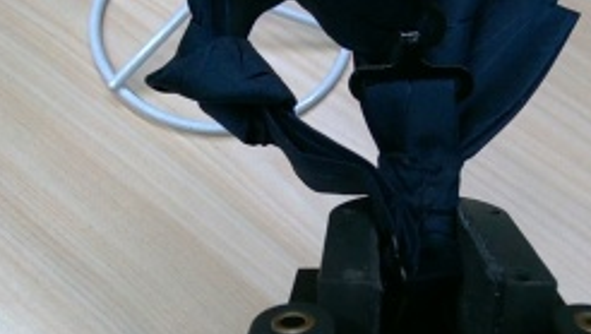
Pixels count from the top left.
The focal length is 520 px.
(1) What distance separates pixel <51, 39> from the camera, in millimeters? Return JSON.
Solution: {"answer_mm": 292}
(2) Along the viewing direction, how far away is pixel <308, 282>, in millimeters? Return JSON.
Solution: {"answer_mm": 86}
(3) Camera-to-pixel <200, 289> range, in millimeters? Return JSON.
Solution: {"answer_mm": 234}
